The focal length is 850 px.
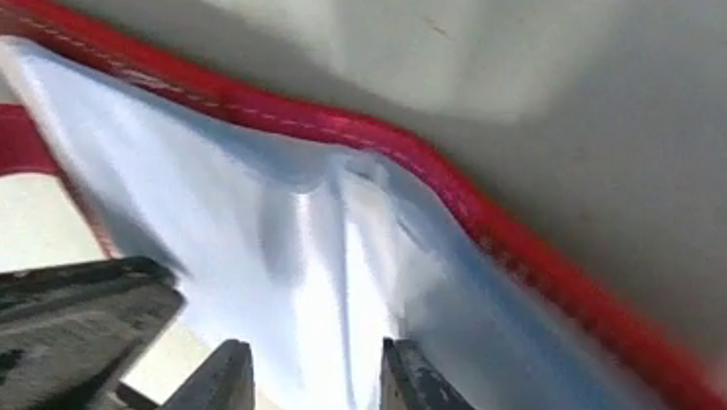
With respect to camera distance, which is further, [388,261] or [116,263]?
[116,263]

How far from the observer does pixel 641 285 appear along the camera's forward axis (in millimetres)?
113

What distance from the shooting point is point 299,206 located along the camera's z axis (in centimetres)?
12.5

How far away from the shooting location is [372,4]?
0.104 meters

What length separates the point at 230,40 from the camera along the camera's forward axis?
4.92 inches

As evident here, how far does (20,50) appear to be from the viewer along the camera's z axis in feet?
0.448

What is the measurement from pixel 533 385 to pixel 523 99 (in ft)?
0.155

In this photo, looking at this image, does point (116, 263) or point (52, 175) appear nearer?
point (116, 263)

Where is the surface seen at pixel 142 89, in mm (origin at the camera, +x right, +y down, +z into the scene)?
(-35, -18, 132)

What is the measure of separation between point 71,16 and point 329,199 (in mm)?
53

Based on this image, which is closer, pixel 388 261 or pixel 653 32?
pixel 653 32

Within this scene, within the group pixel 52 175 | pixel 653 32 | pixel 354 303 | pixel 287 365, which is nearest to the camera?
pixel 653 32

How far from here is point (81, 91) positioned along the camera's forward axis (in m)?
0.135

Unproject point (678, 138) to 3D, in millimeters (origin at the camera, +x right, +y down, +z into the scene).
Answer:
(34, -7, 93)

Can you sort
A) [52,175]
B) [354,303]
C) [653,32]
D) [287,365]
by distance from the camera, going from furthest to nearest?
[52,175] → [287,365] → [354,303] → [653,32]

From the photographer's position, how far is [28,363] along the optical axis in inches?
6.86

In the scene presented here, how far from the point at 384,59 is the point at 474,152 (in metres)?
0.017

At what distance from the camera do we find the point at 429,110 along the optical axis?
112mm

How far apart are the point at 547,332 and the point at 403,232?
0.081 ft

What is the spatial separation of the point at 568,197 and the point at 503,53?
2.2 centimetres

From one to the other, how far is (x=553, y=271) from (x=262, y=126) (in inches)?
1.81

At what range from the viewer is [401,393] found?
11.5 cm

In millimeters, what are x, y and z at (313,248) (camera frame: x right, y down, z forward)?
(-8, 7, 133)
